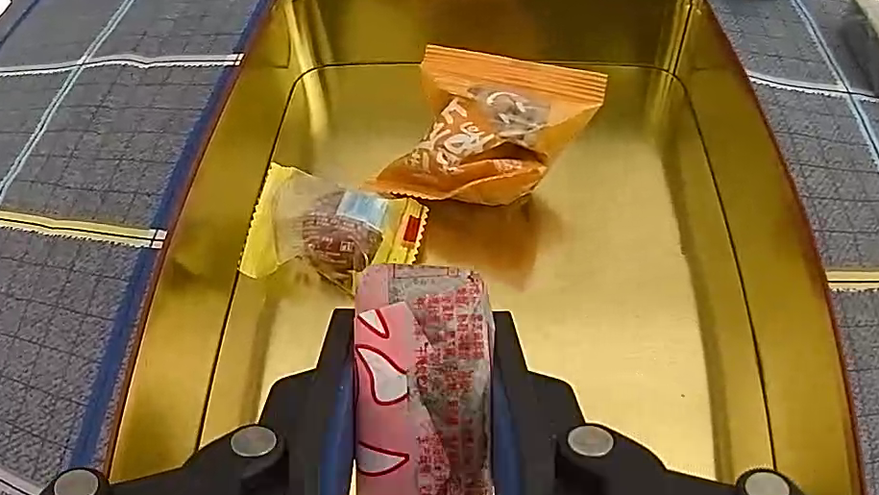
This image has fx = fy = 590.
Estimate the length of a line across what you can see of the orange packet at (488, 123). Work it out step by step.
Actual size ≈ 5.2 cm
Edges: (476, 202), (500, 57)
Size in the image = √((500 - 476)² + (202 - 57)²) = 147 px
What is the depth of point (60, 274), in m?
0.20
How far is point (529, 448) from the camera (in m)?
0.08
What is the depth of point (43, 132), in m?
0.26
